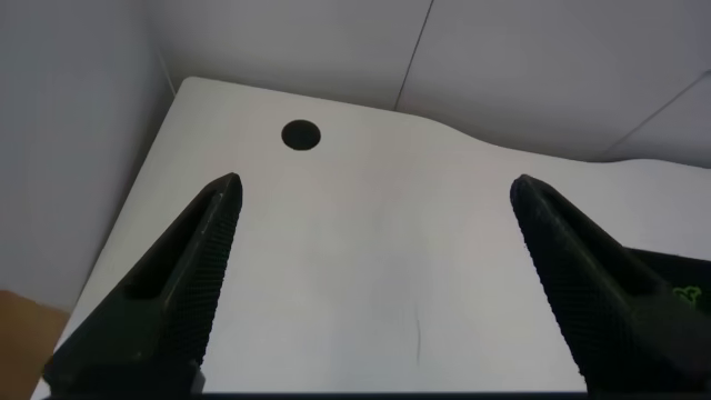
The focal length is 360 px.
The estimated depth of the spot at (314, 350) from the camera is 40.6 cm.
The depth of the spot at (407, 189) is 53.1 cm.
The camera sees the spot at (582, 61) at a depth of 50.8 cm.
